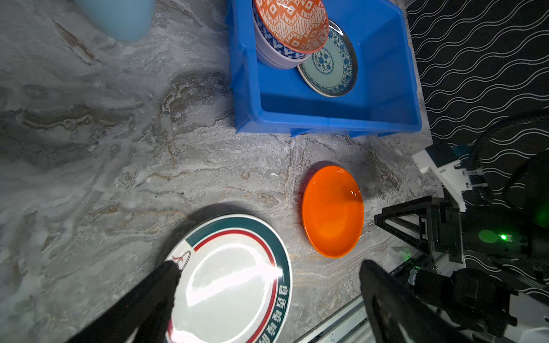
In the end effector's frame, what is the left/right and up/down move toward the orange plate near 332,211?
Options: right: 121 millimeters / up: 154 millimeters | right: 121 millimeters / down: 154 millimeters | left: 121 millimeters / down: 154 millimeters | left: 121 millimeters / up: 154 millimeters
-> right: 121 millimeters / down: 154 millimeters
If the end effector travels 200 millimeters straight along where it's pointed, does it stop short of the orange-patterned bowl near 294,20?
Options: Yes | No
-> Yes
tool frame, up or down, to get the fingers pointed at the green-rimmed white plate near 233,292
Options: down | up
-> down
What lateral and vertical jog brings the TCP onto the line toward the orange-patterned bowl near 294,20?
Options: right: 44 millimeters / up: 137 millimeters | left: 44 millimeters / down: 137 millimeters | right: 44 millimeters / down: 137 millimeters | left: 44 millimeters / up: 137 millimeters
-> right: 44 millimeters / up: 137 millimeters
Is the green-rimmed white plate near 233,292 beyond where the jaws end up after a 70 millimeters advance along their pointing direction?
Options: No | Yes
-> Yes
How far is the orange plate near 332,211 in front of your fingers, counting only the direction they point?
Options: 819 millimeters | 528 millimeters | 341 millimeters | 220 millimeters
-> 220 millimeters
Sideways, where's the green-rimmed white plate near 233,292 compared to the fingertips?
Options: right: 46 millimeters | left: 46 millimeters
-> left: 46 millimeters
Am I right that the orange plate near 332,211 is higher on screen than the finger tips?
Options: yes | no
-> yes
